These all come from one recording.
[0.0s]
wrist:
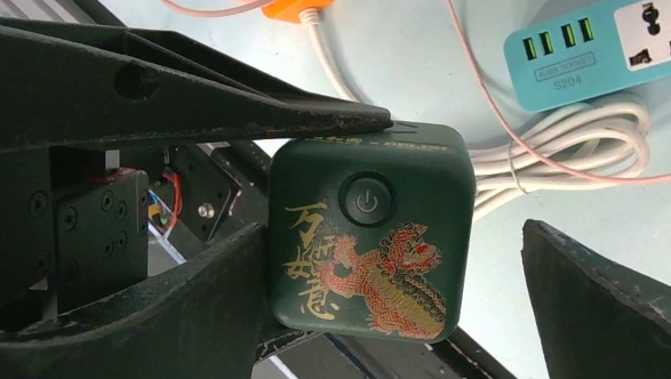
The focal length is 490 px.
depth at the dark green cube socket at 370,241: 13.3 centimetres
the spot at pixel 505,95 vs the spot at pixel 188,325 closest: the spot at pixel 188,325
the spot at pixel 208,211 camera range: 46.9 centimetres
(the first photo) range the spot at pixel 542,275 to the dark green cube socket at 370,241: 4.6 centimetres
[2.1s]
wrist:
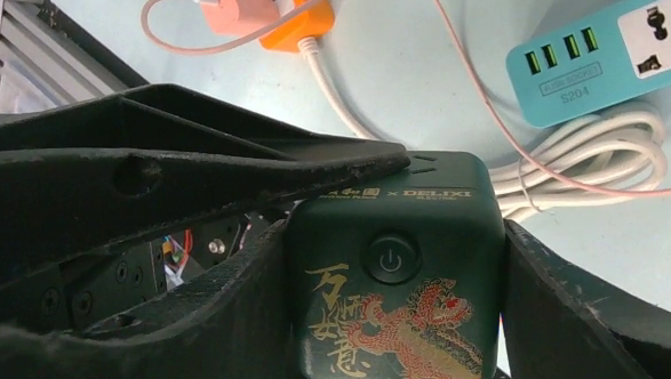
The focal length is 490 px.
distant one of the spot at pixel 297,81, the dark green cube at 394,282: the spot at pixel 297,81
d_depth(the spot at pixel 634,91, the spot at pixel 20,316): 12.1 centimetres
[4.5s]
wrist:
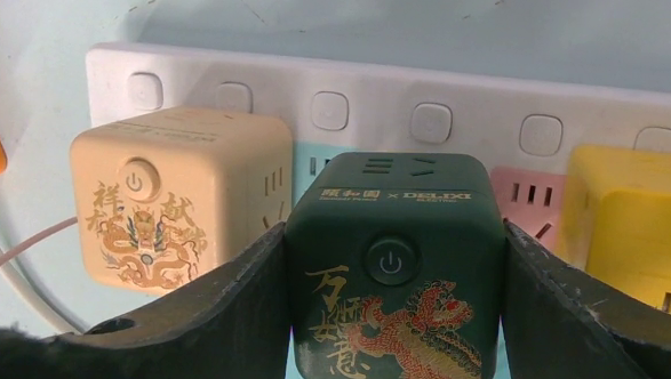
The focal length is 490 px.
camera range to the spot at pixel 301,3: 22.1 centimetres
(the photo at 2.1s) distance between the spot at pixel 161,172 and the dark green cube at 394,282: 5.8 centimetres
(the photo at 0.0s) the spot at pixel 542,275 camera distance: 12.3 centimetres
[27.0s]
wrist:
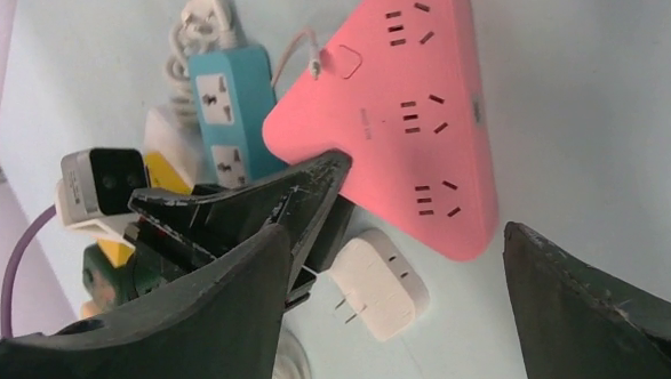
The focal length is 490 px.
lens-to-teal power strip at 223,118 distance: 34.7 centimetres
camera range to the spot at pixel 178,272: 27.3 centimetres
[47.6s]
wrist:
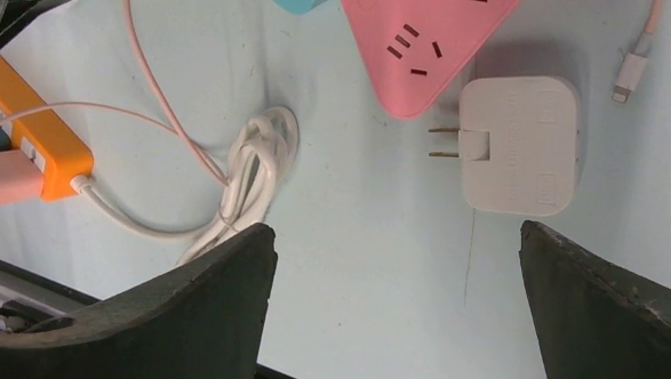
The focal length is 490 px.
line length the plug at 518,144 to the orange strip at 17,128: 41.7 centimetres
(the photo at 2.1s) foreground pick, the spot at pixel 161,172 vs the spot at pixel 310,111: the spot at pixel 161,172
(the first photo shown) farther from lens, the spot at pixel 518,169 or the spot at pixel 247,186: the spot at pixel 247,186
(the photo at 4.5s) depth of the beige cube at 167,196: 16.2 centimetres
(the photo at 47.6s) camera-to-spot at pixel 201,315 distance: 9.8 centimetres
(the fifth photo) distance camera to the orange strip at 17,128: 44.5 centimetres
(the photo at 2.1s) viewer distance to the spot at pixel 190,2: 43.7 centimetres
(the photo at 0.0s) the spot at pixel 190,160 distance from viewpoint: 46.8 centimetres
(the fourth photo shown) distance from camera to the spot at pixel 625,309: 7.6 centimetres
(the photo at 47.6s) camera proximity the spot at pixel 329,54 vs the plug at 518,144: the plug at 518,144
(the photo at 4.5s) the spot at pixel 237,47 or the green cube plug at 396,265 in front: the green cube plug at 396,265
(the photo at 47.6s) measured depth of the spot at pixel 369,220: 29.6 centimetres
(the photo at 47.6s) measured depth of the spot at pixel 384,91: 22.8 centimetres
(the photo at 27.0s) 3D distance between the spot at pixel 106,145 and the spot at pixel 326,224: 38.0 centimetres
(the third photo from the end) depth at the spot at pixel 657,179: 12.9 centimetres
